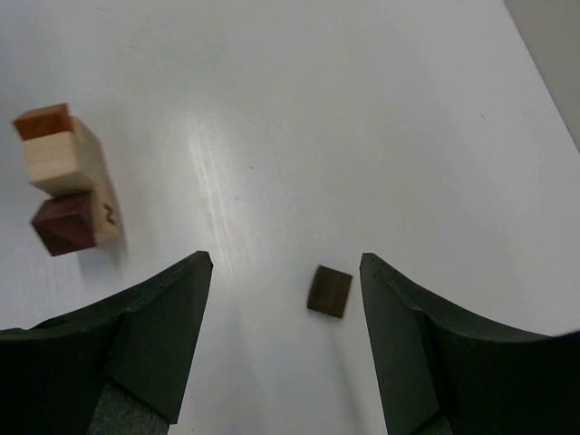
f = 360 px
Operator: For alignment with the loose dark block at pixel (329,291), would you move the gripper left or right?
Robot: right
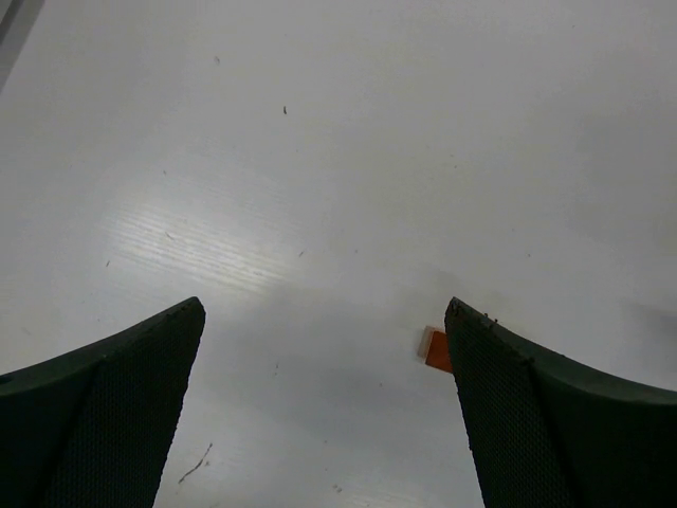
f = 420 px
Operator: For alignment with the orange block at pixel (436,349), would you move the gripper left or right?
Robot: right
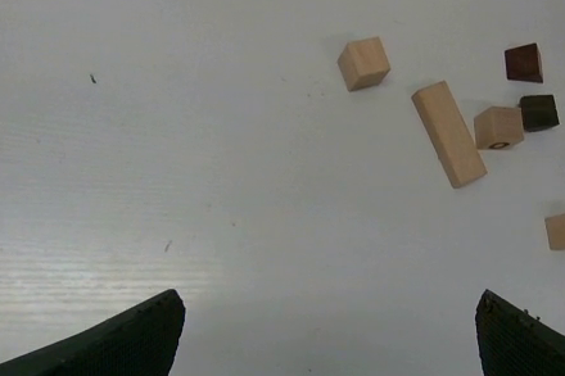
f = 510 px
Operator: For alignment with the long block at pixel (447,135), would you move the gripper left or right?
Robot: right
